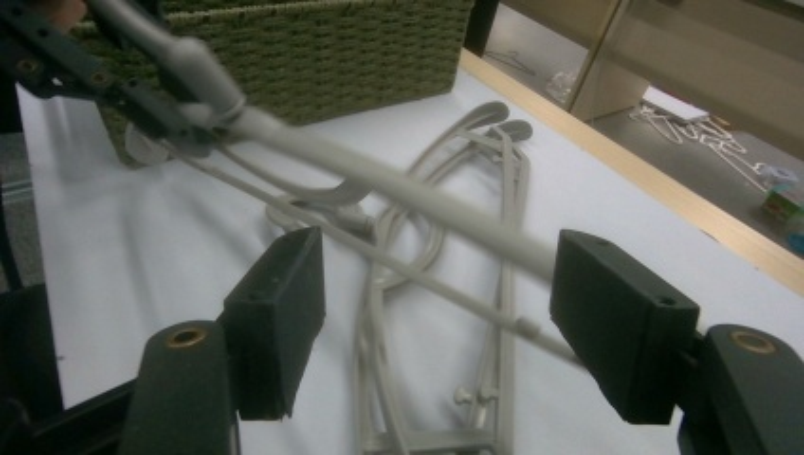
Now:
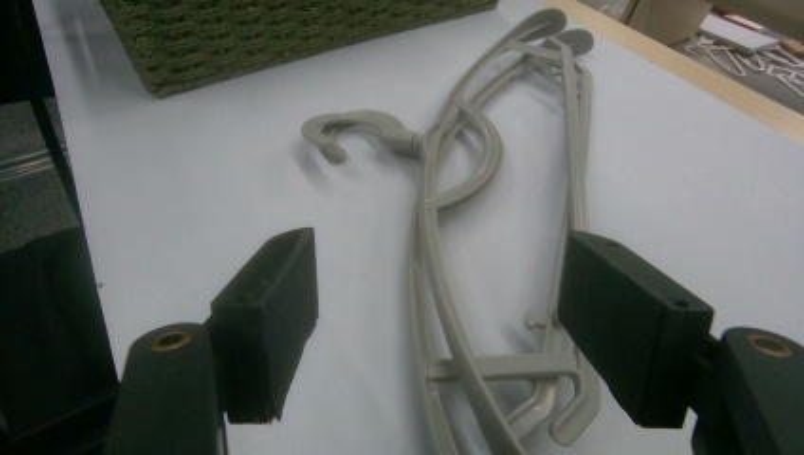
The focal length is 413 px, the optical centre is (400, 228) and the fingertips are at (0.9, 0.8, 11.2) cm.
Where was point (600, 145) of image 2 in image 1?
[532, 227]
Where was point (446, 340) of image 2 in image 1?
[382, 415]
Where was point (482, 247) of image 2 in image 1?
[422, 325]
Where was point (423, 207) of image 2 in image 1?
[371, 288]
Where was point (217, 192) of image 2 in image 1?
[182, 264]
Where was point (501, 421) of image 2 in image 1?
out of view
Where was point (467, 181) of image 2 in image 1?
[413, 261]
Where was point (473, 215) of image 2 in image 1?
[416, 294]
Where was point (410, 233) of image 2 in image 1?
[357, 313]
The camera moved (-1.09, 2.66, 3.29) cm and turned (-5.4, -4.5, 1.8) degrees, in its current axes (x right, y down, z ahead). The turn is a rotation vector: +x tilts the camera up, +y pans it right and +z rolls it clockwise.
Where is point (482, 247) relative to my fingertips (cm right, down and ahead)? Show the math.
Same point in image 1: (422, 325)
Lens distortion: small
Corrected for the turn = (422, 325) rotated by (5.4, 4.5, -1.8) degrees = (456, 284)
Parallax in y = 284 - 247 = 37 px
Pixels from centre = 284 - 228 = 56 px
Depth = (focal length · move down - pixels from centre · move ahead) / parallax = (413 · 2.66 - 56 · 3.29) / 37 = (1098.58 - 184.24) / 37 = 914.34 / 37 = 24.7 cm
Right of the camera = (x - centre x) · depth / focal length = (482 - 400) · 24.7 / 413 = 4.9 cm
Down from the camera = (y - centre y) · depth / focal length = (247 - 228) · 24.7 / 413 = 1.1 cm
From the fingertips = (right, down, depth) - fingertips = (4.9, 1.1, 24.7) - (0.9, 0.8, 11.2) = (4.0, 0.3, 13.5) cm
Would the fingertips close on that exact spot? no
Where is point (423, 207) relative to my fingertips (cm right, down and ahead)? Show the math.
Same point in image 1: (371, 288)
Lens distortion: small
Corrected for the turn = (371, 288) rotated by (5.4, 4.5, -1.8) degrees = (405, 249)
Parallax in y = 249 - 207 = 42 px
Pixels from centre = 249 - 228 = 21 px
Depth = (focal length · move down - pixels from centre · move ahead) / parallax = (413 · 2.66 - 21 · 3.29) / 42 = (1098.58 - 69.09) / 42 = 1029.49 / 42 = 24.5 cm
Right of the camera = (x - centre x) · depth / focal length = (423 - 400) · 24.5 / 413 = 1.4 cm
Down from the camera = (y - centre y) · depth / focal length = (207 - 228) · 24.5 / 413 = -1.2 cm
From the fingertips = (right, down, depth) - fingertips = (1.4, -1.2, 24.5) - (0.9, 0.8, 11.2) = (0.5, -2.0, 13.3) cm
Would the fingertips close on that exact spot? no
